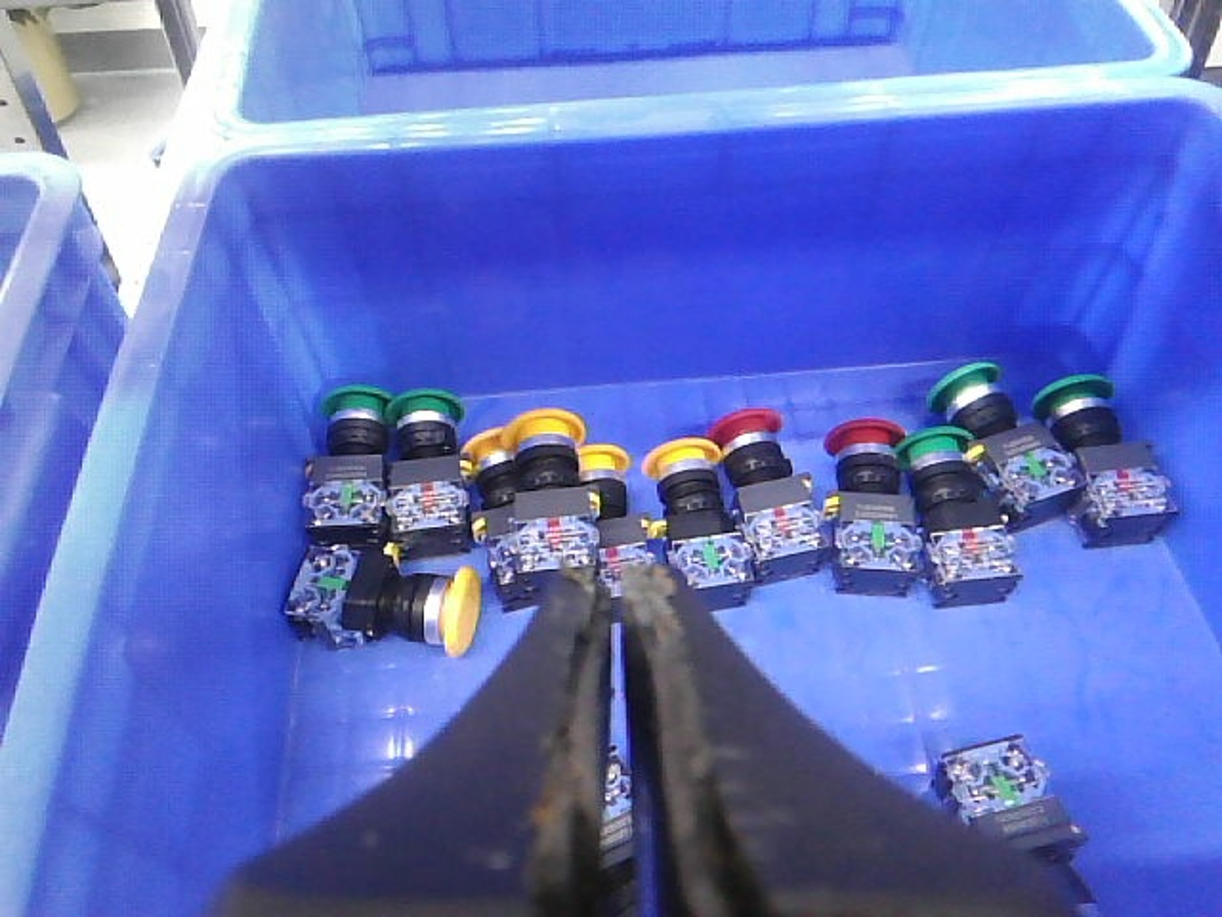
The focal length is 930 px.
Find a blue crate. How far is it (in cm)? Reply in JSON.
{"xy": [333, 62], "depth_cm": 58.7}
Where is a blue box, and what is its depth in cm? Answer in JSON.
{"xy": [804, 258], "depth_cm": 44.0}
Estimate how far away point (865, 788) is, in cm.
6.5
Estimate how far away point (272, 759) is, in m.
0.369
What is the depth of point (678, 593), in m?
0.104
